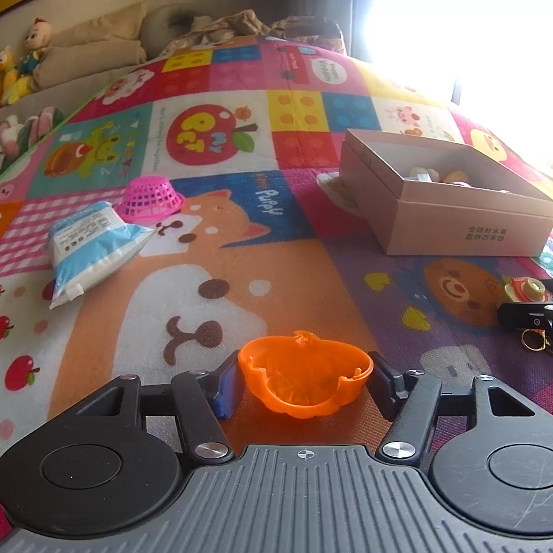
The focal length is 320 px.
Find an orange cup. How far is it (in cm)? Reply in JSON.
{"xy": [304, 374], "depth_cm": 13.8}
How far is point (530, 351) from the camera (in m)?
0.182
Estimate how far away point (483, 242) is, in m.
0.264
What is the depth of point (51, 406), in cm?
12.8
